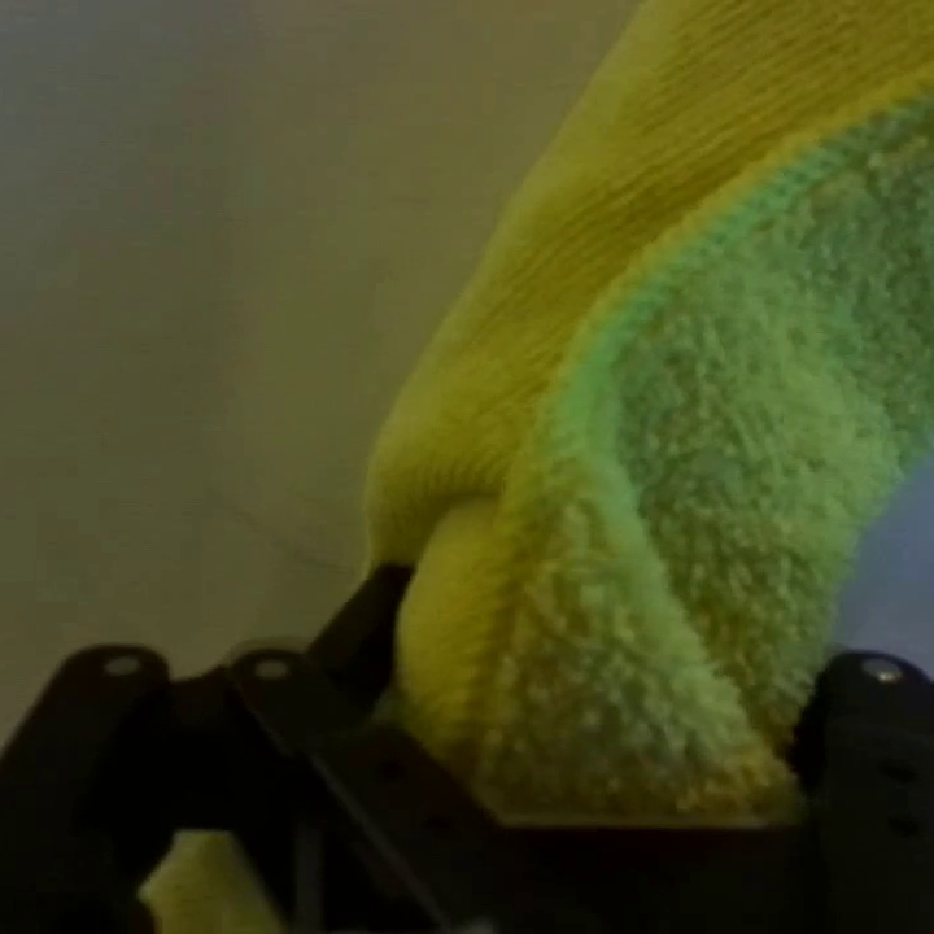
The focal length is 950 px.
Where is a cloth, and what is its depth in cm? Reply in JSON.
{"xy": [797, 218], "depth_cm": 11.6}
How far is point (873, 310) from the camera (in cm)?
12.2
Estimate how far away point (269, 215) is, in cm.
15.2
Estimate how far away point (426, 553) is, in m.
0.136
